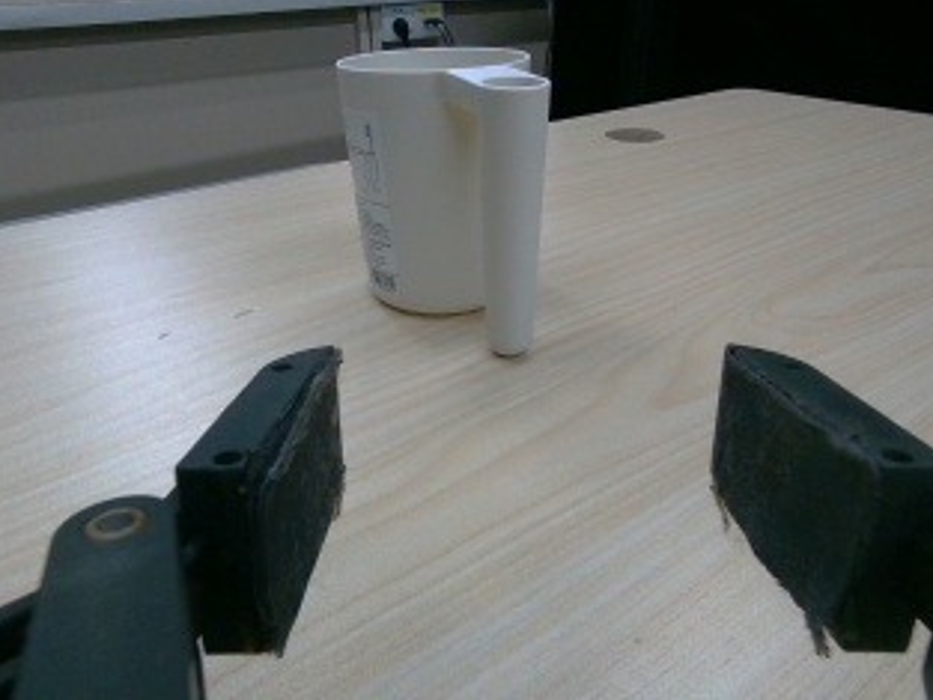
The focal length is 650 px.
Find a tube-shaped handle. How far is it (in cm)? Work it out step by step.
Location: (514, 212)
Endpoints: (499, 67), (499, 352)
Size in the image = 352 - 67 = 285 px
Real size ≈ 9.8 cm
Depth = focal length * real size / size in the image = 650 * 9.8 / 285 = 22.4 cm
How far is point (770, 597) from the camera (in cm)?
15.1
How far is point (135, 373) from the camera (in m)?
0.239
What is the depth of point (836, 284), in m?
0.290
